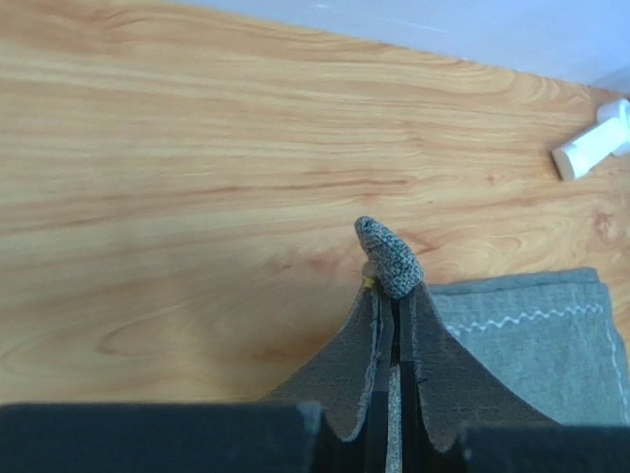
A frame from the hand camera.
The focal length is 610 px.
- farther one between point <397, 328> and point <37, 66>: point <37, 66>
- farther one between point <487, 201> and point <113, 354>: point <487, 201>
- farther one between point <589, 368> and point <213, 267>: point <589, 368>
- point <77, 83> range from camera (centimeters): 24.9
